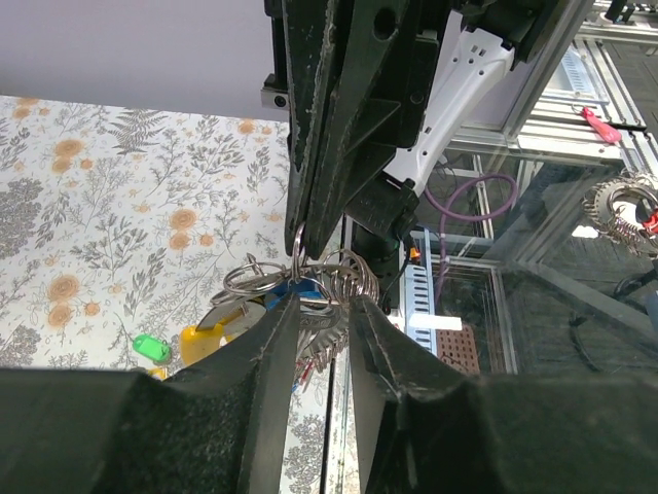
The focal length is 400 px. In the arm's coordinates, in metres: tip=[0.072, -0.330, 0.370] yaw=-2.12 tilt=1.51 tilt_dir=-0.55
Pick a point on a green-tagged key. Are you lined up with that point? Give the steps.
Green-tagged key: at (147, 345)
Going straight down, the gripper lands at: (320, 311)
Error right in the image ≈ -0.196 m
Error up in the image ≈ 0.123 m (measured parallel to the ground, though from here the point appears below the landing spot)
Image right, in the arm's axes = (cos(yaw), sin(yaw)) = (cos(-2.12), sin(-2.12)) = (-0.522, -0.853)
Image up, in the arm's axes = (-sin(yaw), cos(yaw)) = (0.853, -0.522)
Move = error right · image right + error up · image up = -0.196 · (-0.522, -0.853) + 0.123 · (0.853, -0.522) = (0.207, 0.103) m
New position = tip + move = (0.072, -0.330) + (0.207, 0.103) = (0.279, -0.227) m
Distance to move = √(0.207² + 0.103²) = 0.231 m
Lined up (within 0.02 m)? 0.231 ≥ 0.02, so no
